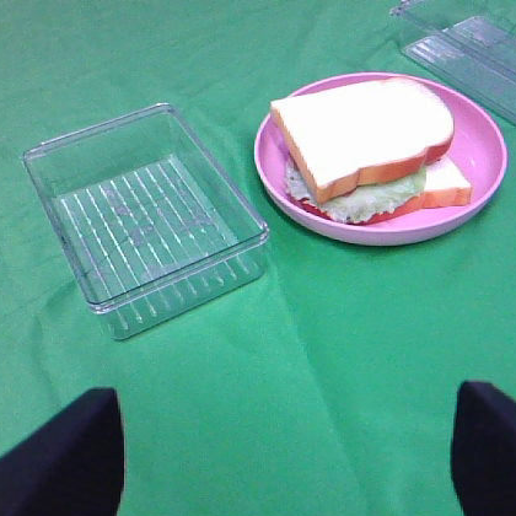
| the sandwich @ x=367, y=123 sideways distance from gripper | Right by 7.4 centimetres. |
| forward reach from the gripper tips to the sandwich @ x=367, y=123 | 40.9 centimetres. |
